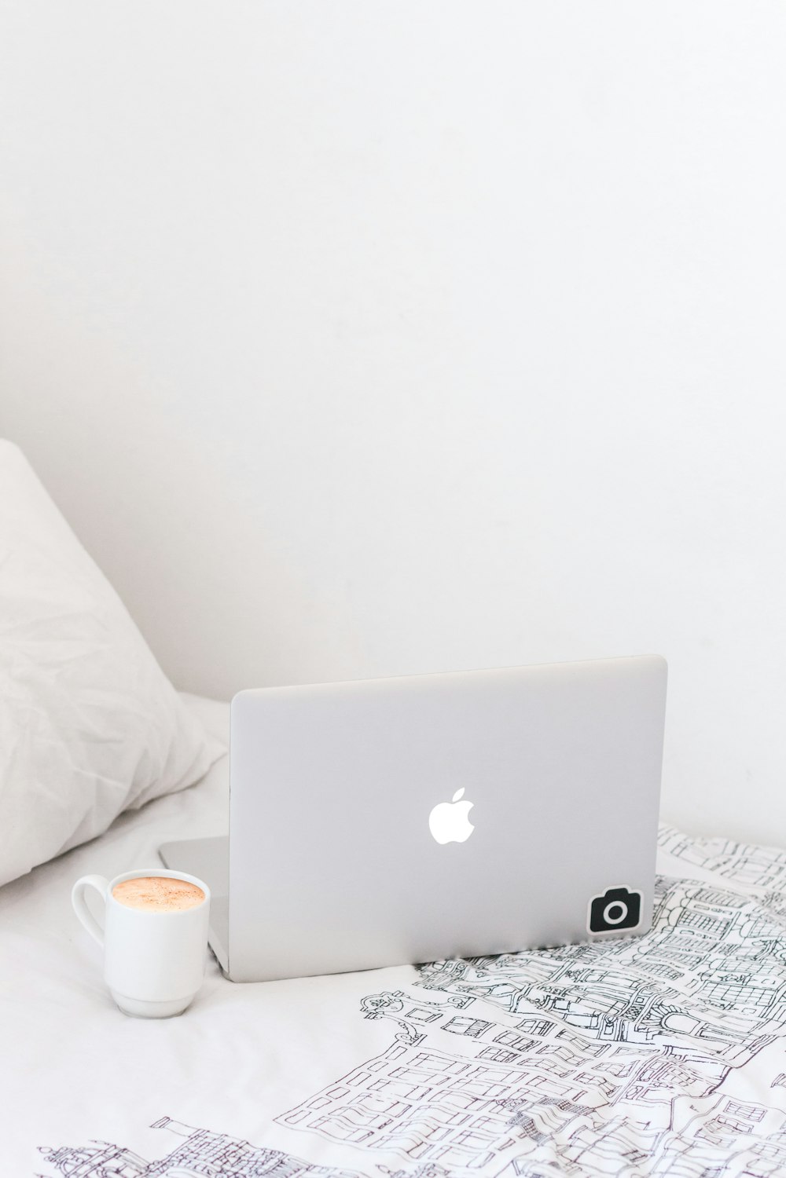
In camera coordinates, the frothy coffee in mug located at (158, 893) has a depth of 1.40 m.
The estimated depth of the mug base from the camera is 1.38 m.
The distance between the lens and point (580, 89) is 1.81 m.
